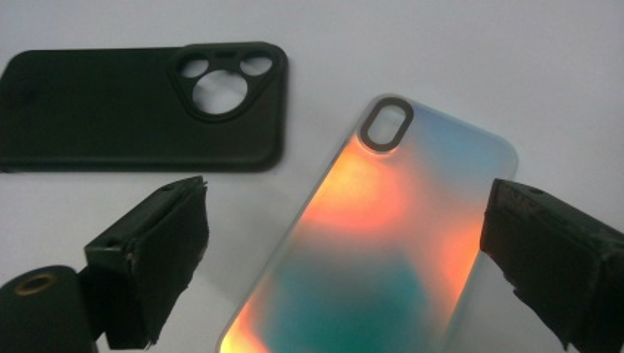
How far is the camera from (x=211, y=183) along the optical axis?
0.512 feet

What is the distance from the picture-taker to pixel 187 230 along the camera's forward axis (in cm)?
7.9

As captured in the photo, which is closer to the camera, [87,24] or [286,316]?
[286,316]

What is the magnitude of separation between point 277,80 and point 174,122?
56 millimetres

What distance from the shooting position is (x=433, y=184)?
5.85 inches

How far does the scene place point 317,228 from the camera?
0.14 m

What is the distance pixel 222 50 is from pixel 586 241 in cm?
17.3

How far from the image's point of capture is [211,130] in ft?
0.51

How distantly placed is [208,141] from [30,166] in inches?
3.63

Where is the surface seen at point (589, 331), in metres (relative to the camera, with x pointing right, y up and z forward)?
(0.053, -0.030, 0.061)

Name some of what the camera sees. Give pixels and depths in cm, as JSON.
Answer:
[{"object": "iridescent phone case", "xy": [376, 249], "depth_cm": 13.9}]

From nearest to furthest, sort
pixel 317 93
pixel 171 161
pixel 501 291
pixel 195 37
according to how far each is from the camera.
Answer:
1. pixel 501 291
2. pixel 171 161
3. pixel 317 93
4. pixel 195 37

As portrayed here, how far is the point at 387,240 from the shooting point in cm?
14.0

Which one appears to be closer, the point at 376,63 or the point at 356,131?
the point at 356,131

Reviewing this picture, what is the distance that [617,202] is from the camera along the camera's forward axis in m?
0.14

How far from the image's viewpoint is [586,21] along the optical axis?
18.4 centimetres

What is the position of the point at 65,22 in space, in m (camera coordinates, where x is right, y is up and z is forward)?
(-0.161, 0.101, 0.208)

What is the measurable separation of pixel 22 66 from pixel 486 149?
25.4 cm
